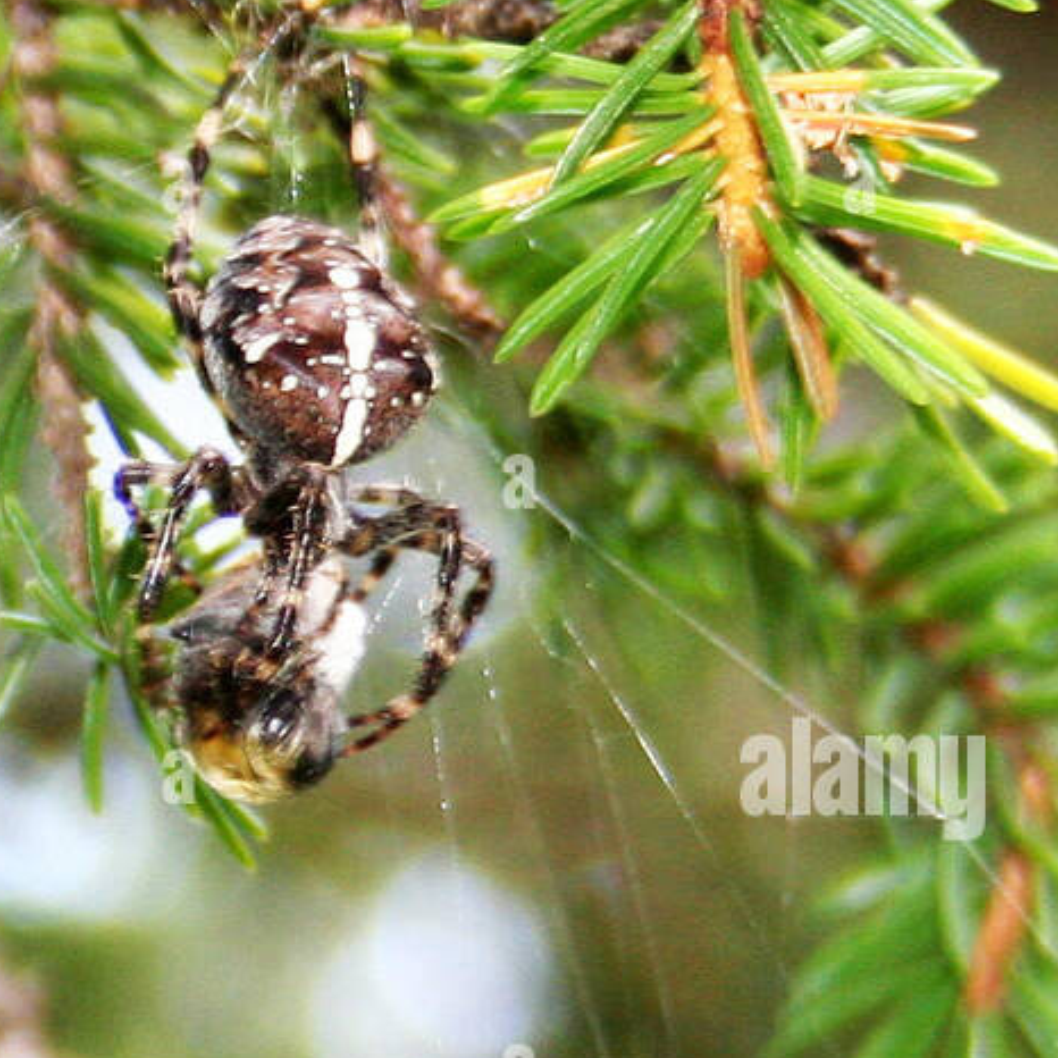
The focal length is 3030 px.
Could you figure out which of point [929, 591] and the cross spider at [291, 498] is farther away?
point [929, 591]

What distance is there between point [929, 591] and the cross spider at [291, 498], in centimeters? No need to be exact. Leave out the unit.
4

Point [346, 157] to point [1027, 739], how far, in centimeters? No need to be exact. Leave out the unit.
5

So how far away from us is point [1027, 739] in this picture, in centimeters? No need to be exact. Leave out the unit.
15

